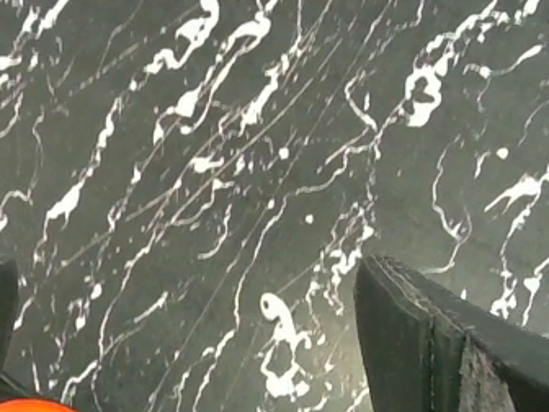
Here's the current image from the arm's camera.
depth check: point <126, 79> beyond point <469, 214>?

Yes.

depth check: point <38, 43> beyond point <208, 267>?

Yes.

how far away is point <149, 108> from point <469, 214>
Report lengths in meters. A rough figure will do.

0.23 m.

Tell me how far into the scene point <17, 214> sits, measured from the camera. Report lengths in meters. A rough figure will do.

0.44 m.

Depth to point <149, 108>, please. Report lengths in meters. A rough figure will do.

0.46 m.

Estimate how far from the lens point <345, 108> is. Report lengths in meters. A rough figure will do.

0.43 m.

